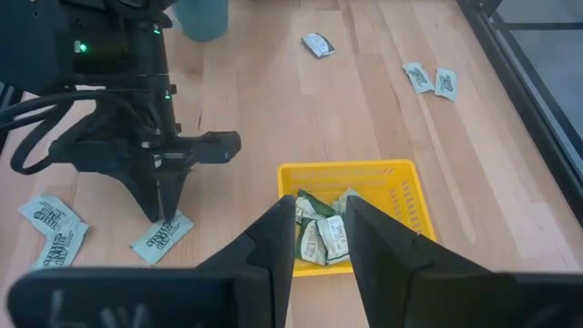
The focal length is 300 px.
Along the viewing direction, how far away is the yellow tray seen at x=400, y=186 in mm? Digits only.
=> 342
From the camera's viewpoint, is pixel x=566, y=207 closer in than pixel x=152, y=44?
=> no
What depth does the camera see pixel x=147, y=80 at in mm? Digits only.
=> 257
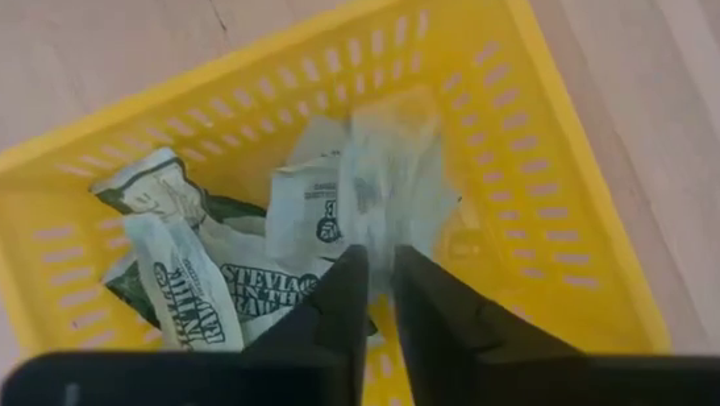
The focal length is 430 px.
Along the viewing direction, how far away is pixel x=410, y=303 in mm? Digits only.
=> 90
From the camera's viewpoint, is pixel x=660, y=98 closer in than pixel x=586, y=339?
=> no
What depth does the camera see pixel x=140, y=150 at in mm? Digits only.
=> 124
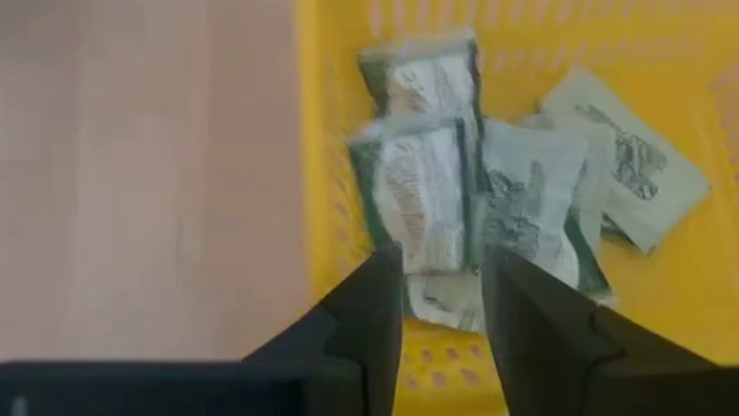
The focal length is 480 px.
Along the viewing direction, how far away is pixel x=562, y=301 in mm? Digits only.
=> 76
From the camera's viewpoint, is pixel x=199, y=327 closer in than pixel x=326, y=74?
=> no
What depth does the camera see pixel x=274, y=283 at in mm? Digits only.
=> 159
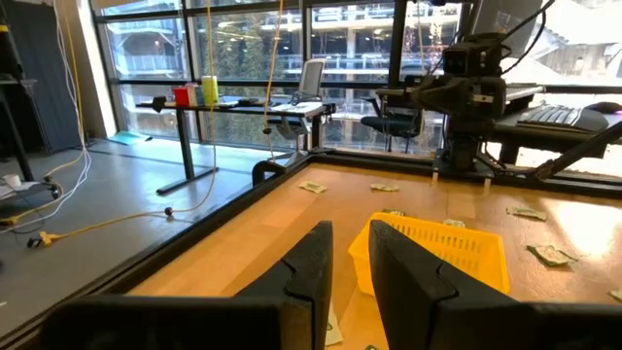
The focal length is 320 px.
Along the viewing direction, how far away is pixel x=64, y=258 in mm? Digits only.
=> 1869
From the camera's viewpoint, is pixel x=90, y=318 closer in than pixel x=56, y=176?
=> yes
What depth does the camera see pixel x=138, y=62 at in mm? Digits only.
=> 3750
